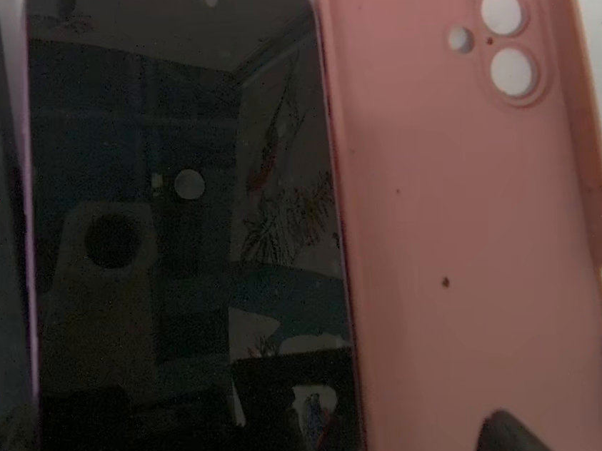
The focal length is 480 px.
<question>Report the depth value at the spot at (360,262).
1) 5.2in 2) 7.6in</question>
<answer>1</answer>
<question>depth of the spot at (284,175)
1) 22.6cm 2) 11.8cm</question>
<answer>2</answer>
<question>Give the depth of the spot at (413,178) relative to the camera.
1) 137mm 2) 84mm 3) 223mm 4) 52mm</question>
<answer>1</answer>
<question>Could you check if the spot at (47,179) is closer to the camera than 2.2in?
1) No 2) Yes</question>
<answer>1</answer>
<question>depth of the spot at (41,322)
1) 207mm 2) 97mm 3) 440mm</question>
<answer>2</answer>
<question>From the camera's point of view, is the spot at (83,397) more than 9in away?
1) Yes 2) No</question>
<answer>2</answer>
